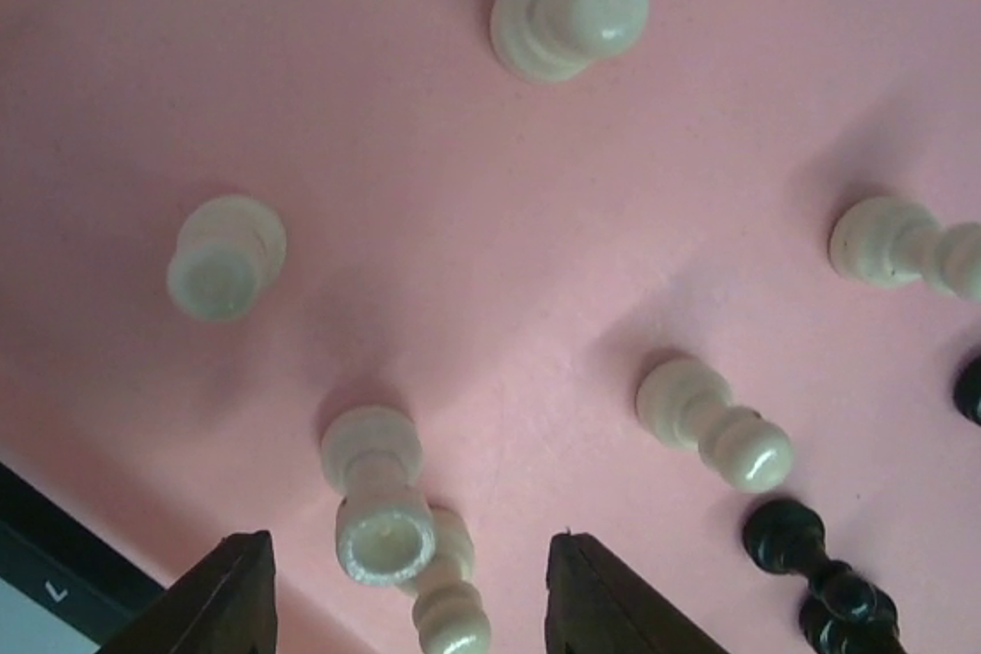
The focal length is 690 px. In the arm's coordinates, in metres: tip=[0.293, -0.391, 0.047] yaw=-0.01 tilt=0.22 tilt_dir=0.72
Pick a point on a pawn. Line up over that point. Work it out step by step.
Pawn: pixel (684, 402)
Spot straight below the gripper: (413, 574)
Offset right in the image ~ 0.050 m
Offset up in the image ~ 0.013 m
Image right, in the arm's axes = (cos(yaw), sin(yaw)) = (cos(-0.01), sin(-0.01)) = (1.000, -0.010)
Image up, in the arm's axes = (-sin(yaw), cos(yaw)) = (0.010, 1.000)
Move = offset right * image right + offset up * image up = 0.050 * (1.000, -0.010) + 0.013 * (0.010, 1.000) = (0.050, 0.012) m
New position = tip + move = (0.293, -0.391) + (0.050, 0.012) = (0.343, -0.379) m
Distance to move = sqrt(0.050**2 + 0.012**2) = 0.051 m
Lined up before moving (within 0.02 m)? 0.051 >= 0.02, so no
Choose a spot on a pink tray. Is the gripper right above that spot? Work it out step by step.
Pink tray: pixel (75, 68)
Spot straight below the gripper: (413, 574)
Offset right in the image ~ -0.044 m
Offset up in the image ~ 0.068 m
Image right, in the arm's axes = (cos(yaw), sin(yaw)) = (cos(-0.01), sin(-0.01)) = (1.000, -0.010)
Image up, in the arm's axes = (-sin(yaw), cos(yaw)) = (0.010, 1.000)
Move = offset right * image right + offset up * image up = -0.044 * (1.000, -0.010) + 0.068 * (0.010, 1.000) = (-0.043, 0.068) m
New position = tip + move = (0.293, -0.391) + (-0.043, 0.068) = (0.250, -0.323) m
Distance to move = sqrt((-0.043)**2 + 0.068**2) = 0.080 m
Lined up (within 0.02 m)? 0.080 >= 0.02, so no
